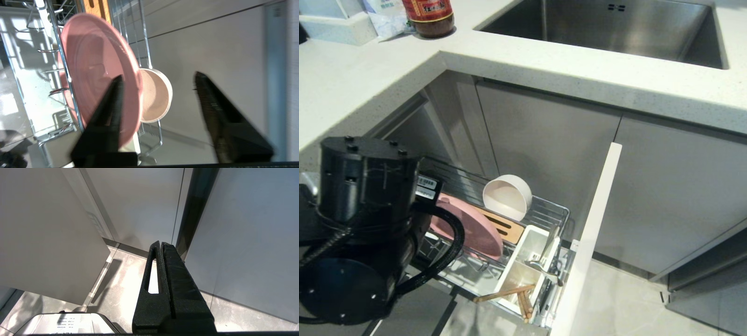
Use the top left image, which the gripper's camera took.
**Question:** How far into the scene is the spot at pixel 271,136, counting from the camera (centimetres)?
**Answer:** 29

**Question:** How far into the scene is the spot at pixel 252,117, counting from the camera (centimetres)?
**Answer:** 31

